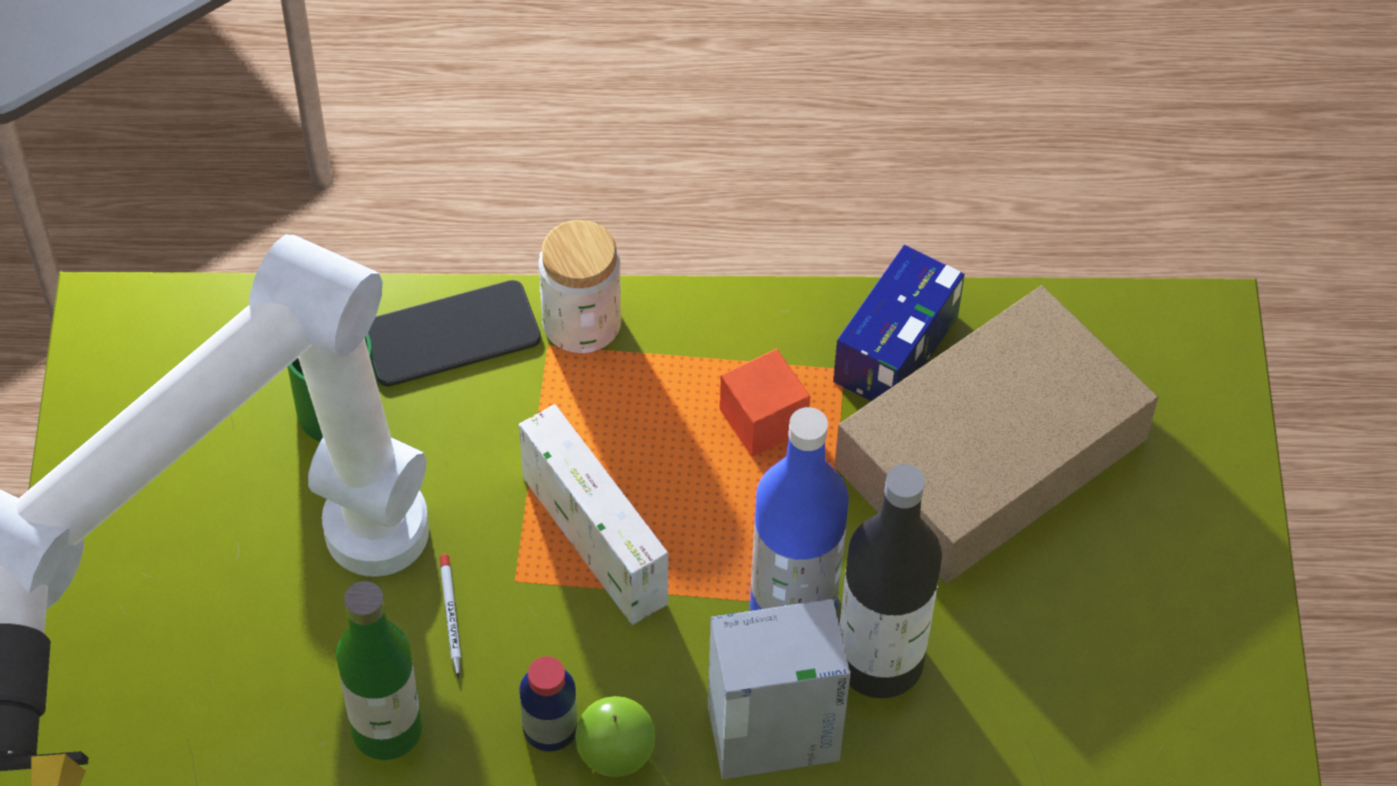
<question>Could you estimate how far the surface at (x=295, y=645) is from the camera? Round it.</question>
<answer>2.5 meters</answer>
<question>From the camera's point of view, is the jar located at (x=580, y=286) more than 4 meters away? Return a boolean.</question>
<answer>False</answer>
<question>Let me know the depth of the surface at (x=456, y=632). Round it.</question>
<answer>2.5 meters</answer>
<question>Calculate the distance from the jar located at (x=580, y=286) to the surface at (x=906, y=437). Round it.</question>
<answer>0.3 meters</answer>
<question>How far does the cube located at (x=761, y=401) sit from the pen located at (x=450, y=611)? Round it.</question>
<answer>0.3 meters</answer>
